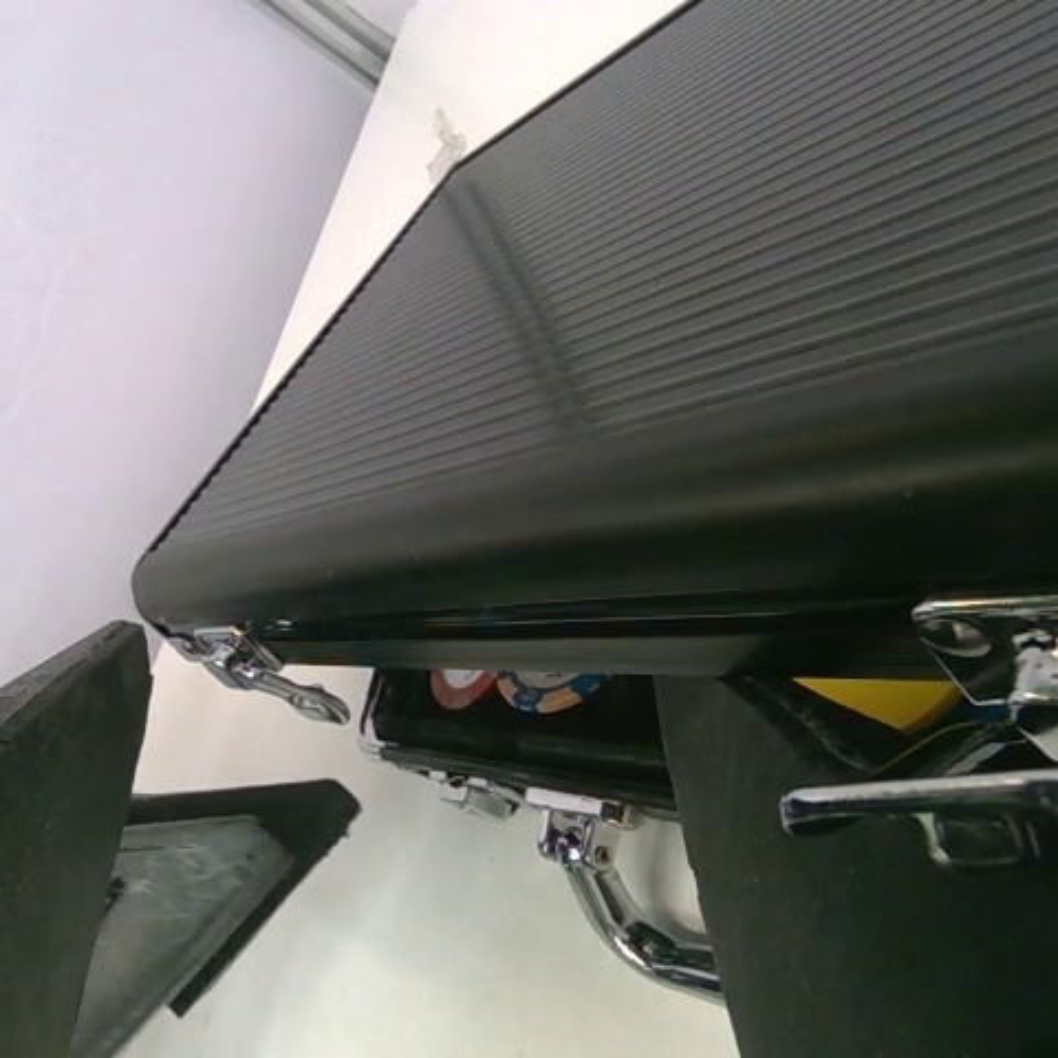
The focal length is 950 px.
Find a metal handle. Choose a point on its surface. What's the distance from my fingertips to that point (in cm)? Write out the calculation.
Where the fingertips would meet: at (403, 637), depth ≈ 14.9 cm
Metal handle: at (578, 843), depth ≈ 21.8 cm
Ahead = object depth − fingertip depth = 21.8 − 14.9 = 6.9 cm
Right of the fingertips ≈ 3.9 cm
Down from the fingertips ≈ 5.5 cm
Distance = √(ahead² + right² + down²) = √(6.9² + 3.9² + 5.5²) = 9.6 cm
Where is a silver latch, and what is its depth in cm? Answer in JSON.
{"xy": [221, 649], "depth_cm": 20.9}
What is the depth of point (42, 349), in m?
0.642
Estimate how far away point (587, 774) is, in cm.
21.7
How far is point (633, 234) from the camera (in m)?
0.161
